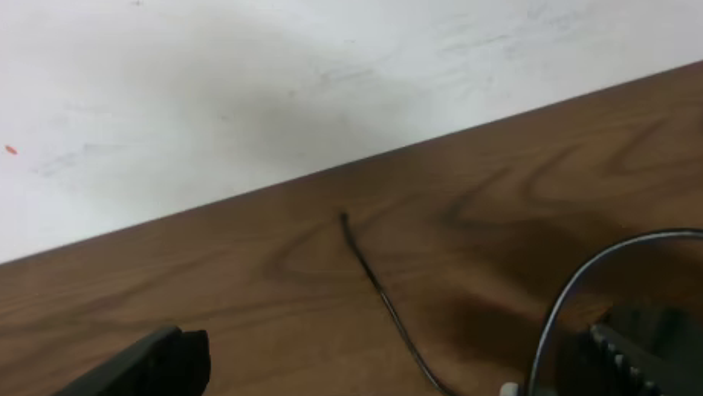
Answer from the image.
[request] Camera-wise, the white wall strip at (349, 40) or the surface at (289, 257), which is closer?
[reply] The white wall strip at (349, 40).
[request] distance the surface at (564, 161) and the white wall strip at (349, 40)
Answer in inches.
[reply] Approx. 11.7 inches.
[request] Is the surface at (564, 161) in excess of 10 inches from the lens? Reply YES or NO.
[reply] YES.
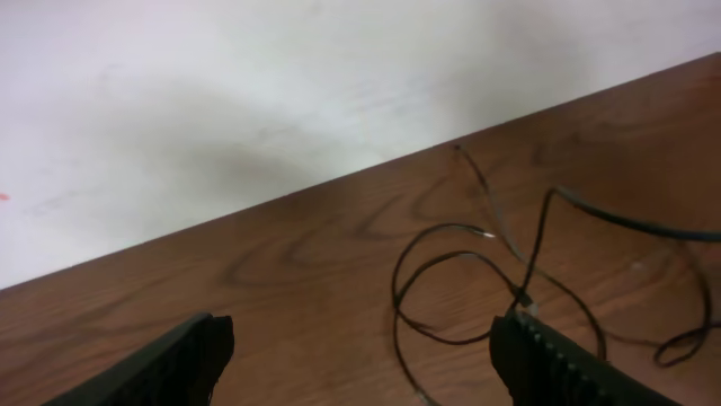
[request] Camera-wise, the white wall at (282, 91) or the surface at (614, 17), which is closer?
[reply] The white wall at (282, 91).
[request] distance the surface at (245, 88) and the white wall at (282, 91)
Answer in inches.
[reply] Approx. 1.7 inches.
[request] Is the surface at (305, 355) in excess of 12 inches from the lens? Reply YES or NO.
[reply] YES.
